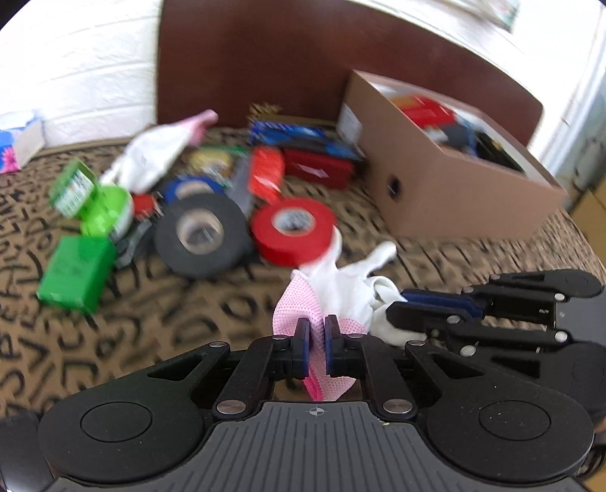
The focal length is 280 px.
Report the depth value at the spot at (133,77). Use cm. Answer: 31.0 cm
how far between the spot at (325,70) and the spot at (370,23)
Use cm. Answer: 11.6 cm
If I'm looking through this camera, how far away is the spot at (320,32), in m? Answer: 0.331 m
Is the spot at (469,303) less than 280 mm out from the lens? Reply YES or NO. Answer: YES
